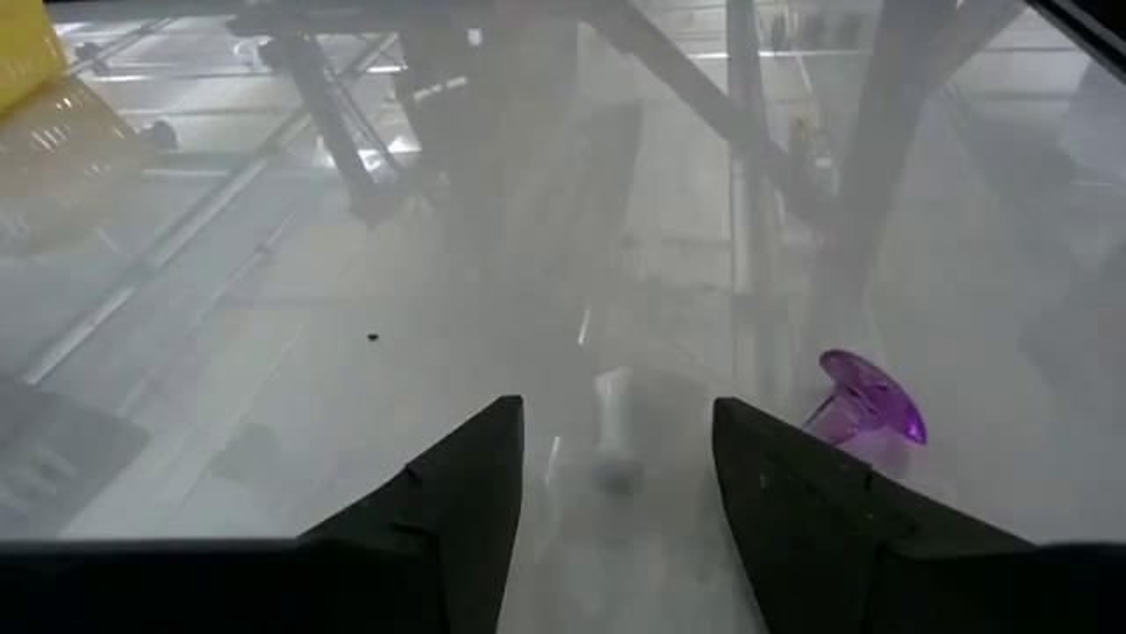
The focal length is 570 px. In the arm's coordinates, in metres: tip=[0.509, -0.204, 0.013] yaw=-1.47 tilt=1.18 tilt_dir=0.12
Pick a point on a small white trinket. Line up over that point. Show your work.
Small white trinket: at (614, 423)
Where the gripper would land: (620, 447)
Gap right in the picture: about 0.000 m
Gap up in the picture: about 0.006 m
Picture right, in the arm's axes = (cos(yaw), sin(yaw)) = (cos(-1.47), sin(-1.47)) = (0.101, -0.995)
Picture up, in the arm's axes = (-sin(yaw), cos(yaw)) = (0.995, 0.101)
Move = gap right * picture right + gap up * picture up = 0.000 * (0.101, -0.995) + 0.006 * (0.995, 0.101) = (0.006, 0.001) m
New position = tip + move = (0.509, -0.204) + (0.006, 0.001) = (0.515, -0.203) m
Distance to move = sqrt(0.006^2 + 0.001^2) = 0.006 m
Lined up before moving (within 0.02 m)? 0.006 < 0.02, so yes
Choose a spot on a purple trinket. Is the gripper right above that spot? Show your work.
Purple trinket: at (870, 397)
Where the gripper would land: (620, 447)
Gap right in the picture: about 0.050 m
Gap up in the picture: about 0.004 m
Picture right, in the arm's axes = (cos(yaw), sin(yaw)) = (cos(-1.47), sin(-1.47)) = (0.101, -0.995)
Picture up, in the arm's axes = (-sin(yaw), cos(yaw)) = (0.995, 0.101)
Move = gap right * picture right + gap up * picture up = 0.050 * (0.101, -0.995) + 0.004 * (0.995, 0.101) = (0.009, -0.049) m
New position = tip + move = (0.509, -0.204) + (0.009, -0.049) = (0.518, -0.253) m
Distance to move = sqrt(0.009^2 + (-0.049)^2) = 0.050 m
Lined up (within 0.02 m)? 0.050 >= 0.02, so no
